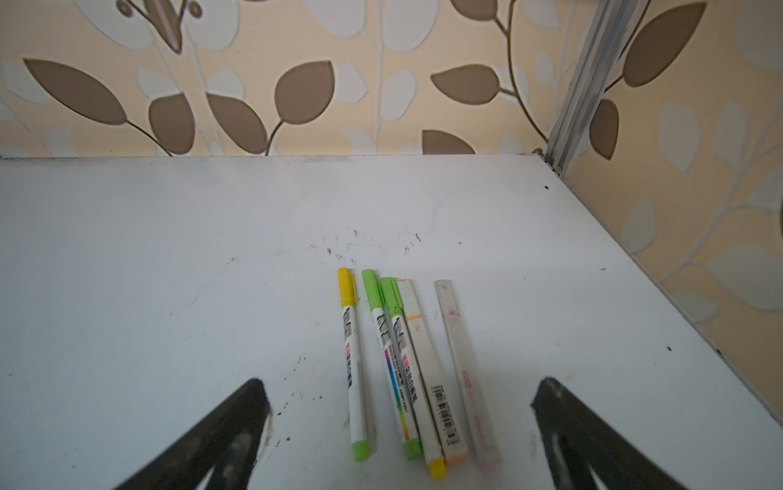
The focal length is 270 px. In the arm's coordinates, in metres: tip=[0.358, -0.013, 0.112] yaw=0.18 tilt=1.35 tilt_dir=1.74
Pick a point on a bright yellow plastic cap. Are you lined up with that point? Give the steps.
Bright yellow plastic cap: pixel (436, 466)
Spot straight below the gripper: (392, 477)
Gap right in the image: about 0.025 m
Gap up in the image: about 0.004 m
Image right, in the arm's axes = (cos(yaw), sin(yaw)) = (cos(0.18), sin(0.18)) = (0.984, 0.179)
Image up, in the arm's axes = (-sin(yaw), cos(yaw)) = (-0.179, 0.984)
Move = gap right * image right + gap up * image up = 0.025 * (0.984, 0.179) + 0.004 * (-0.179, 0.984) = (0.024, 0.008) m
New position = tip + move = (0.358, -0.013) + (0.024, 0.008) = (0.382, -0.005) m
Distance to move = sqrt(0.024^2 + 0.008^2) = 0.025 m
Lined up (within 0.02 m)? 0.025 >= 0.02, so no
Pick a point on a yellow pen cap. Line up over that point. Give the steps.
Yellow pen cap: pixel (343, 274)
Spot straight below the gripper: (392, 477)
Gap right in the image: about -0.046 m
Gap up in the image: about 0.137 m
Image right, in the arm's axes = (cos(yaw), sin(yaw)) = (cos(0.18), sin(0.18)) = (0.984, 0.179)
Image up, in the arm's axes = (-sin(yaw), cos(yaw)) = (-0.179, 0.984)
Move = gap right * image right + gap up * image up = -0.046 * (0.984, 0.179) + 0.137 * (-0.179, 0.984) = (-0.070, 0.127) m
New position = tip + move = (0.358, -0.013) + (-0.070, 0.127) = (0.288, 0.114) m
Distance to move = sqrt((-0.070)^2 + 0.127^2) = 0.145 m
Lined up already (within 0.02 m)? 0.145 >= 0.02, so no
